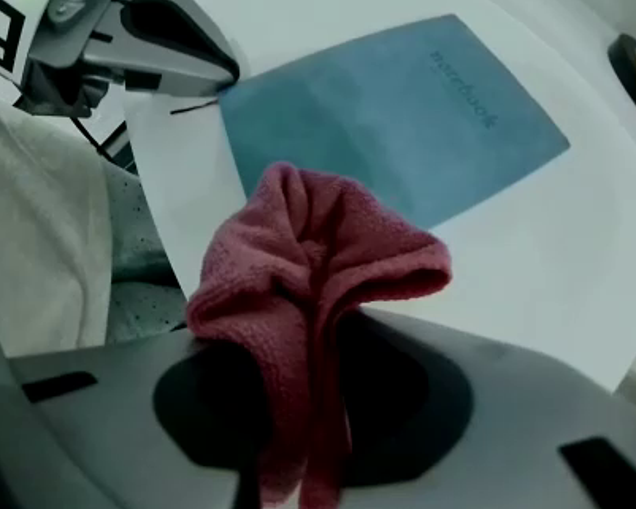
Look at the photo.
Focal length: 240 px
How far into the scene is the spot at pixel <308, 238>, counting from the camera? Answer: Depth: 111 mm.
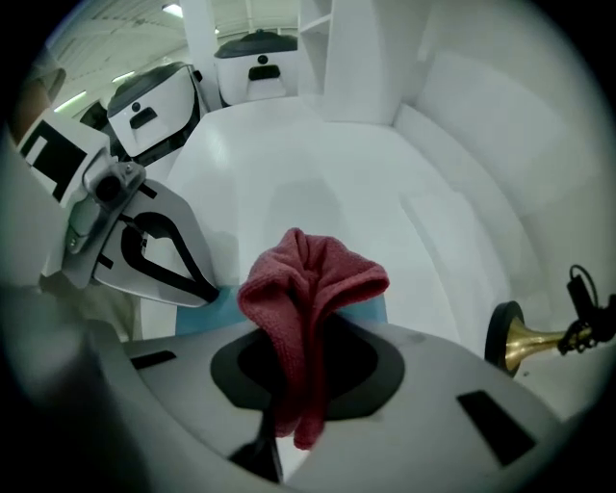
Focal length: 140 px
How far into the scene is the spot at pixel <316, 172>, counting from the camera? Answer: Depth: 219 mm.
